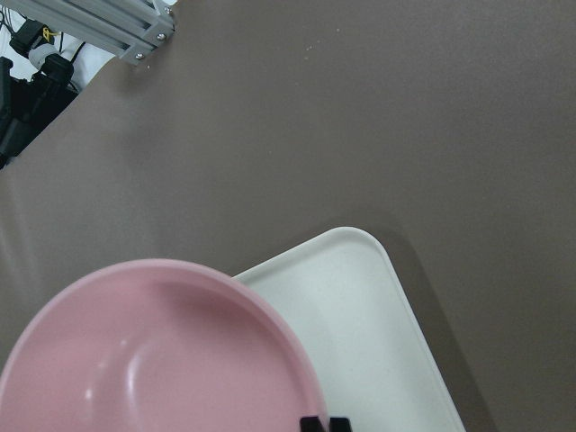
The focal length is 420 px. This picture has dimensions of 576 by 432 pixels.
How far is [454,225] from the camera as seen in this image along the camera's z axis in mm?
293

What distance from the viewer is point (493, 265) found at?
0.280 metres

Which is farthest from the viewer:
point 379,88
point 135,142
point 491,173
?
point 135,142

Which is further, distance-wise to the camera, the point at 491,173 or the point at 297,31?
the point at 297,31

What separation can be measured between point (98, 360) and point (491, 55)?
310 mm

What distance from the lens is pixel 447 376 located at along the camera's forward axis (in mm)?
291

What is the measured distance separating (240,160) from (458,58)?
7.71 inches

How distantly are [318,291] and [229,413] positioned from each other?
143mm

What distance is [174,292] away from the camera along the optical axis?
21.4cm

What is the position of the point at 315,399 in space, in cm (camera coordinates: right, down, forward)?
(1.2, 8.8, 19.8)

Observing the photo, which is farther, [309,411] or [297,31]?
[297,31]

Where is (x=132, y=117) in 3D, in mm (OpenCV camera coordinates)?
(-170, -106, 452)

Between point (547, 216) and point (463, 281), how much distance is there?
0.068 metres

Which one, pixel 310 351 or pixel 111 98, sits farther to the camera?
pixel 111 98

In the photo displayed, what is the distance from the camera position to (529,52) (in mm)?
274

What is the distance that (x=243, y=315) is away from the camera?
0.698 feet

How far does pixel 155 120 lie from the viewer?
435 mm

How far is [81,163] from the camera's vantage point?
0.491 m

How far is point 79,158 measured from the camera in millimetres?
493

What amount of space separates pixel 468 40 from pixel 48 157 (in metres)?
0.490

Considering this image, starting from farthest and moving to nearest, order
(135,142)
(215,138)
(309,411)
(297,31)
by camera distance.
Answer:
(135,142) > (215,138) > (297,31) > (309,411)

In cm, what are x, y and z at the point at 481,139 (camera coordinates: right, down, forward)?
(13.2, -5.2, 28.6)

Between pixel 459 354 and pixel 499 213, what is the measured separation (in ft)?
0.330
